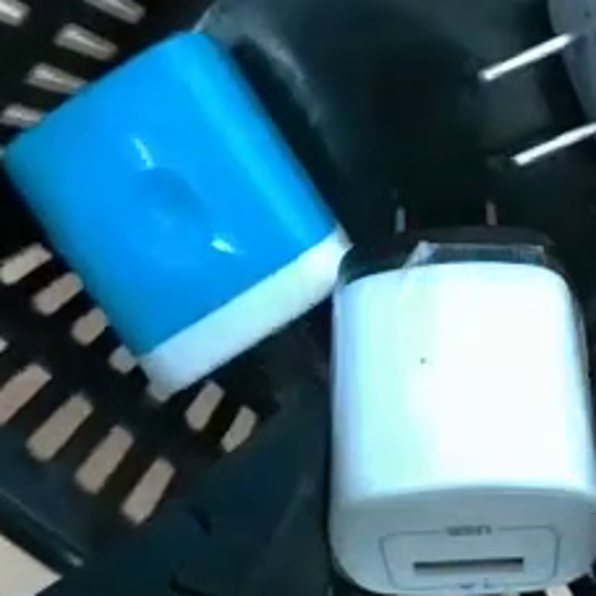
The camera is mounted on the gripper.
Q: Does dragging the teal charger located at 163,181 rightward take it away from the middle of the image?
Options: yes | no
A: no
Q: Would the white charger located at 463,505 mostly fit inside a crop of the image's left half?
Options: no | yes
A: no
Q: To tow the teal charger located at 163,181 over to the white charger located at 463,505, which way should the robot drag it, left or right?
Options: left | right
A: right
